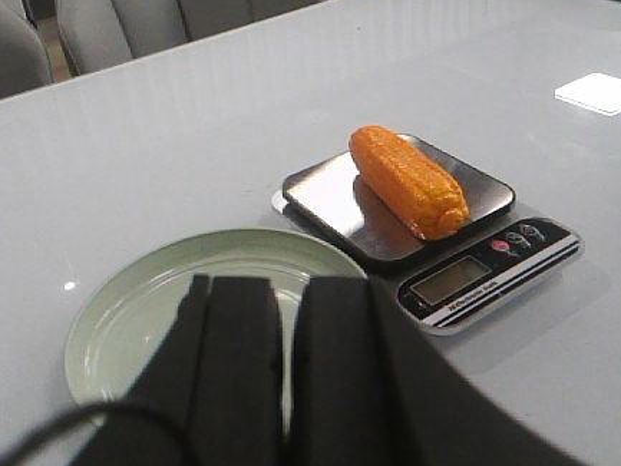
range the spot at <319, 313> to the spot at <303, 253> (mm): 410
the spot at <208, 122> farther than the spot at <111, 428> by (mm): 670
the spot at <319, 313> vs the spot at <614, 428> closest: spot at <319, 313>
